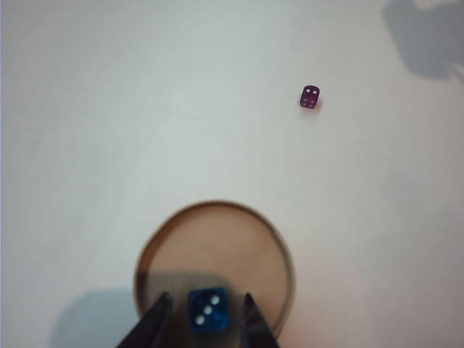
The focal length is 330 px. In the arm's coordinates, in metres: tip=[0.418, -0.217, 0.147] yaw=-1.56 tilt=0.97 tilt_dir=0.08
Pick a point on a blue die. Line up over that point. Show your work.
Blue die: at (208, 304)
Going straight down, the gripper lands at: (211, 309)
Gap right in the picture ≈ -0.001 m
Gap up in the picture ≈ 0.001 m
Picture right, in the arm's axes = (cos(yaw), sin(yaw)) = (cos(-1.56), sin(-1.56)) = (0.011, -1.000)
Picture up, in the arm's axes = (-sin(yaw), cos(yaw)) = (1.000, 0.011)
Move = gap right · picture right + gap up · picture up = -0.001 · (0.011, -1.000) + 0.001 · (1.000, 0.011) = (0.001, 0.001) m
New position = tip + move = (0.418, -0.217) + (0.001, 0.001) = (0.419, -0.216) m
Distance to move = √(0.001² + 0.001²) = 0.001 m
Lined up before the move (within 0.02 m)? 0.001 < 0.02, so yes
